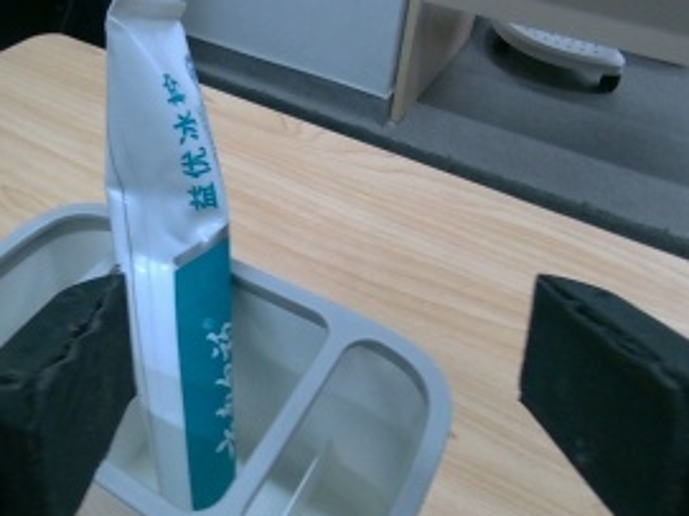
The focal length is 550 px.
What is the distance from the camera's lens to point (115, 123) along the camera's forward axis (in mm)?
140

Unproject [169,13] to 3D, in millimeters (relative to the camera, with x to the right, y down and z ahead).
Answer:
(-47, -65, 143)

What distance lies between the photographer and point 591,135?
1514 millimetres

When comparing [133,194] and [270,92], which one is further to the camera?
[270,92]

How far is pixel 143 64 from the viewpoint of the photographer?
0.432ft

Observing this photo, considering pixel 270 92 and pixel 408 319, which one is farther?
pixel 270 92

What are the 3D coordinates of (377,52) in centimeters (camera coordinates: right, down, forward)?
(7.7, -50.5, 138.5)

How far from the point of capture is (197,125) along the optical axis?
0.14 m

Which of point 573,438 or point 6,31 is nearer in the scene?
point 573,438

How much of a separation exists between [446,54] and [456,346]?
152.8 cm

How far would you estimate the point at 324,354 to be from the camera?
0.501ft

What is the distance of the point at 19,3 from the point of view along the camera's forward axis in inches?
54.26

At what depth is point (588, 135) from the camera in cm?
151.3

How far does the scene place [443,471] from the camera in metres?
0.25

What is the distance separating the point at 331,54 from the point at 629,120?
2.684ft

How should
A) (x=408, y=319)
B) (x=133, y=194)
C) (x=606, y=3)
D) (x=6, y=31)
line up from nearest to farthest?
(x=133, y=194) < (x=408, y=319) < (x=606, y=3) < (x=6, y=31)

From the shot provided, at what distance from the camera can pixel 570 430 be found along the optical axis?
0.09 meters

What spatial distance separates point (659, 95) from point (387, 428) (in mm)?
1820

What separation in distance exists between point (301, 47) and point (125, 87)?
1435 mm

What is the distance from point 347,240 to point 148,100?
0.22m

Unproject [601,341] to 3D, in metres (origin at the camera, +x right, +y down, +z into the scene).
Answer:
(0.034, 0.011, 0.079)

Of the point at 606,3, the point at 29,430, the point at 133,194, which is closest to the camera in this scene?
the point at 29,430
